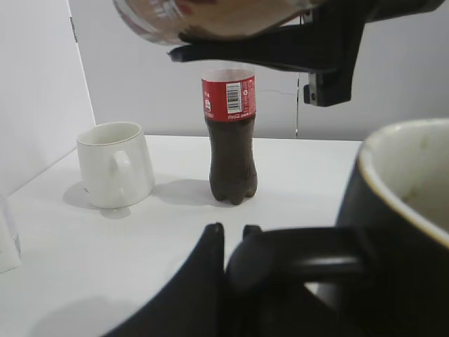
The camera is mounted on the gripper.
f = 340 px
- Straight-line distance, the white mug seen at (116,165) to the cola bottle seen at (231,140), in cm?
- About 14.0 cm apart.
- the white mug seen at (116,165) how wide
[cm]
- I'd put it at 8.4 cm.
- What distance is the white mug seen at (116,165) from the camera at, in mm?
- Close to 410 mm.
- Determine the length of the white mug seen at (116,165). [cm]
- It's about 12.1 cm long.
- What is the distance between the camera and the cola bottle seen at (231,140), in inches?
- The camera is 15.8 in from the cola bottle seen at (231,140).
